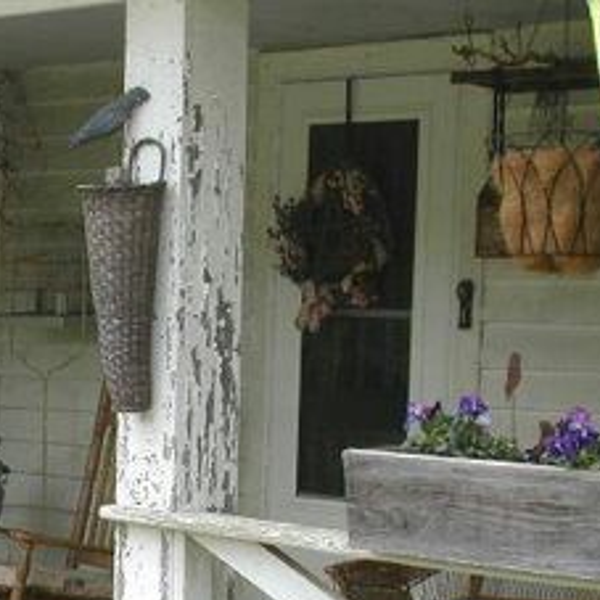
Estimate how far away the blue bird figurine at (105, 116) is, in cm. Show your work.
Edges: (71, 144), (149, 92)
Actual size ≈ 19.6 cm
Size in the image = √((149 − 71)² + (144 − 92)²) = 94 px
Focal length ≈ 2120 px
Depth = focal length × actual size / size in the image = 2120 × 19.6 / 94 = 442.0 cm
